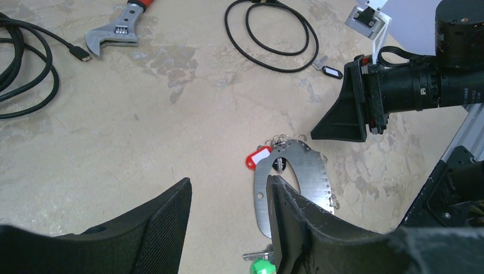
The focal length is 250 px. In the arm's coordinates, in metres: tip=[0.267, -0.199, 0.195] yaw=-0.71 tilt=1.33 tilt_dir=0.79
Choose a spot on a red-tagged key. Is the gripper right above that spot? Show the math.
Red-tagged key: pixel (262, 152)
Where the gripper would land: (199, 223)
Offset right in the picture: about 0.084 m
Offset up in the picture: about 0.104 m
Picture right, in the arm's axes = (cos(yaw), sin(yaw)) = (cos(-0.71), sin(-0.71)) = (0.758, -0.652)
Picture up, in the arm's axes = (-sin(yaw), cos(yaw)) = (0.652, 0.758)
Move = offset right * picture right + offset up * picture up = 0.084 * (0.758, -0.652) + 0.104 * (0.652, 0.758) = (0.131, 0.024) m
Target = tip + move = (0.267, -0.199) + (0.131, 0.024) = (0.398, -0.175) m
Distance to move = sqrt(0.131^2 + 0.024^2) = 0.133 m
Lined up (within 0.02 m)? 0.133 >= 0.02, so no
